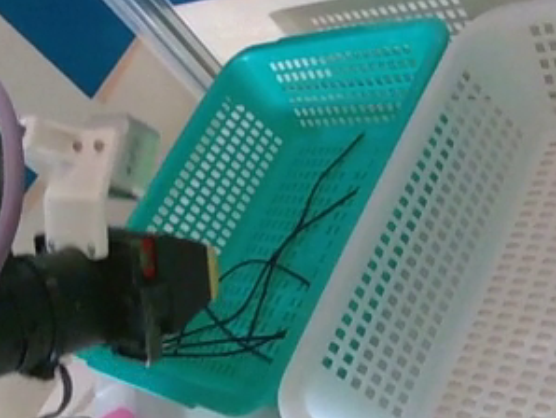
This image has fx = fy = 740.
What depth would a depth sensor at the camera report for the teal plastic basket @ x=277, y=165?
760 mm
